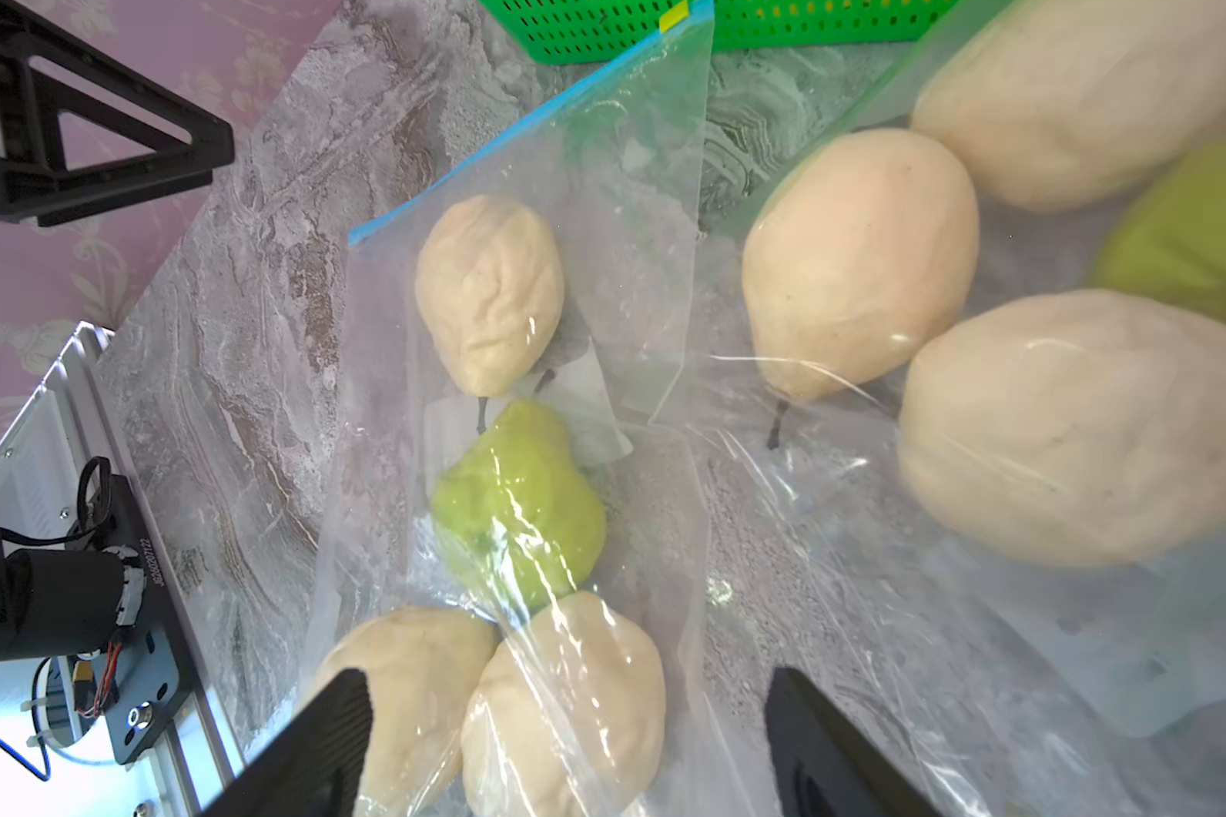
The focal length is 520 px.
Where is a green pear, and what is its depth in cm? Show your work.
Pixel: (518, 508)
Opposite edges: (465, 454), (588, 575)
Apparent size = sqrt((588 - 465)^2 + (575 - 454)^2) = 173 px
True size: about 6.8 cm
Depth = focal length * true size / apparent size = 520 * 6.8 / 173 = 20.4 cm
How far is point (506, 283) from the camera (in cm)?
23.9
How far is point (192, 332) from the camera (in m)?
0.439
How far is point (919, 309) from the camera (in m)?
0.164
